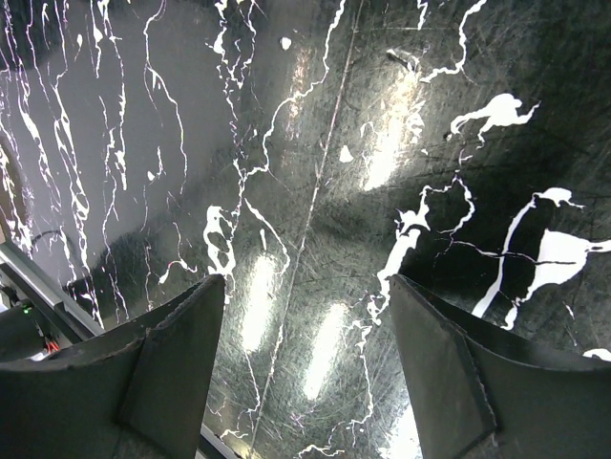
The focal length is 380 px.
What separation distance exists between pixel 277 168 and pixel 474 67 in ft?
0.29

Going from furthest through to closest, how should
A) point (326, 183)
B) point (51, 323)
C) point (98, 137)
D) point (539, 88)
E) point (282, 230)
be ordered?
point (51, 323), point (98, 137), point (282, 230), point (326, 183), point (539, 88)

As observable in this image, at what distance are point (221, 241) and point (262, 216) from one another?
38mm

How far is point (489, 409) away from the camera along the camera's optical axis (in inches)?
2.69

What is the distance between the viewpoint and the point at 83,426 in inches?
2.38

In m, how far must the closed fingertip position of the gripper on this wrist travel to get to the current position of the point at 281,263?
0.04

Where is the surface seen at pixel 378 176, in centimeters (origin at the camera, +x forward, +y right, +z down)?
(14.1, 2.6, -2.2)

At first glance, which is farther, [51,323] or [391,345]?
[51,323]

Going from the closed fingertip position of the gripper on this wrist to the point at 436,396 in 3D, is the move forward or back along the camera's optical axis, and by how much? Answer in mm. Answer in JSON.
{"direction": "back", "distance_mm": 52}

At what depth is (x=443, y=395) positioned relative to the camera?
3.59 inches

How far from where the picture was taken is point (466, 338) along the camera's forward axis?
0.08 meters

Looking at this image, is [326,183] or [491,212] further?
[326,183]

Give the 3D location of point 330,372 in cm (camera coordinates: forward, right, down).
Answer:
(19.4, 1.1, 7.2)

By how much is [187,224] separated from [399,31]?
0.512 ft

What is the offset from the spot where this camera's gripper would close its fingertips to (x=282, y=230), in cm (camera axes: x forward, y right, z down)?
(3.0, -1.1, -2.1)

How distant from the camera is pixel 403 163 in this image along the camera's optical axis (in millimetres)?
134

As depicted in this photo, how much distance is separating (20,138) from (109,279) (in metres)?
0.15

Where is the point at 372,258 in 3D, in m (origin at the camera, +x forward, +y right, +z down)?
(0.155, 0.026, 0.010)

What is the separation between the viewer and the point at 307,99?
0.15 m

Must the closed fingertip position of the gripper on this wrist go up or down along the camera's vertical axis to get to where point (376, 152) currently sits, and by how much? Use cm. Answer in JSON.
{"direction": "up", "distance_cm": 4.9}

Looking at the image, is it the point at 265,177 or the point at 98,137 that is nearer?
the point at 265,177

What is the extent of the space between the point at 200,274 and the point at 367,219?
0.13 m

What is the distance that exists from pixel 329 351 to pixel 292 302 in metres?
0.03

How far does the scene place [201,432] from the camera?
12.03 inches

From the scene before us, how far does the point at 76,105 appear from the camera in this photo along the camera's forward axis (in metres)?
0.25

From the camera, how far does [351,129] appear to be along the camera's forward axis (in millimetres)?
141

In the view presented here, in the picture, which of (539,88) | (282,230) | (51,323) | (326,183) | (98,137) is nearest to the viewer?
(539,88)
